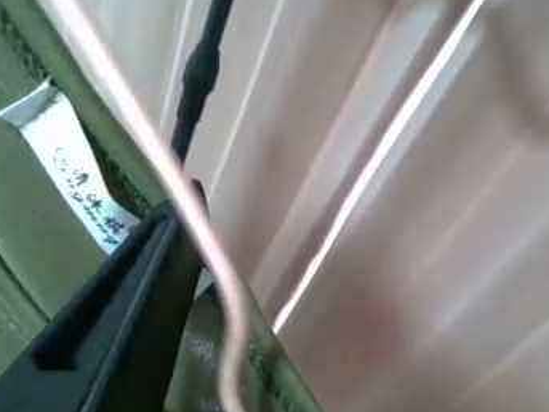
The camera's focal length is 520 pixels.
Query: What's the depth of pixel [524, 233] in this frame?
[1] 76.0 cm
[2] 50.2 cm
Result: [2] 50.2 cm
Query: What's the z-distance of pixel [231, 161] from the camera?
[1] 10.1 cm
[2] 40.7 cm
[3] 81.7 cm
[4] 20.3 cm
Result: [3] 81.7 cm
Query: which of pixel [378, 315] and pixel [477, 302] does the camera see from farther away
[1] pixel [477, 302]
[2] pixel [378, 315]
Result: [2] pixel [378, 315]
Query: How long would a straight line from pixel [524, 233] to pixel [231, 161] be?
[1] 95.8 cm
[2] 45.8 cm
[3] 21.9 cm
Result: [2] 45.8 cm
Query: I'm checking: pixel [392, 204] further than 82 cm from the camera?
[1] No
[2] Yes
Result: [1] No
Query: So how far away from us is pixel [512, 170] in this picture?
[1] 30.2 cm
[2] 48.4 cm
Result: [2] 48.4 cm
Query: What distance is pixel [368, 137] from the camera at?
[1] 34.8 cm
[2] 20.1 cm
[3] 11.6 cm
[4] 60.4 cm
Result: [4] 60.4 cm
